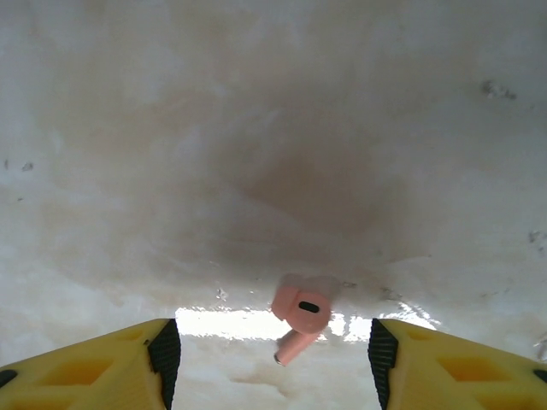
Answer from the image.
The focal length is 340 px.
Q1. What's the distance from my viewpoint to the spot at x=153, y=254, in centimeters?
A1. 13.4 cm

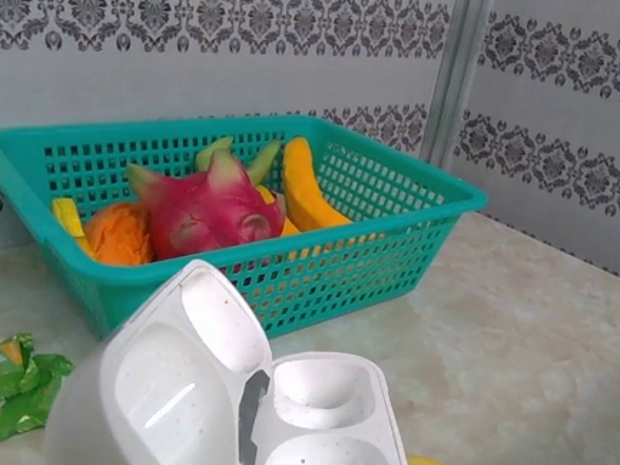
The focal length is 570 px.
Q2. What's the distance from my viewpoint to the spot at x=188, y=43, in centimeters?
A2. 55.0 cm

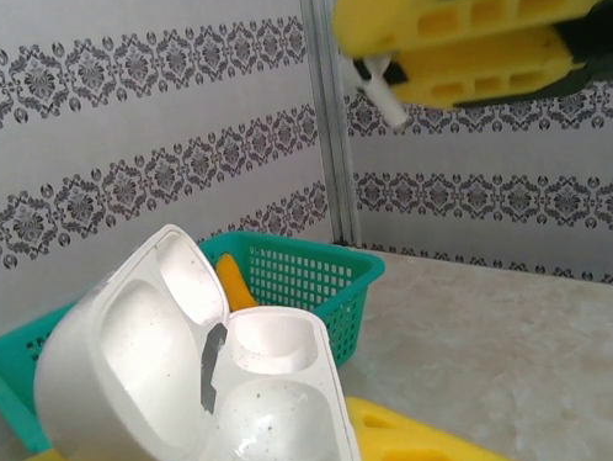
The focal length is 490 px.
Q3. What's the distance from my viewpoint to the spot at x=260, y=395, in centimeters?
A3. 7.1 cm

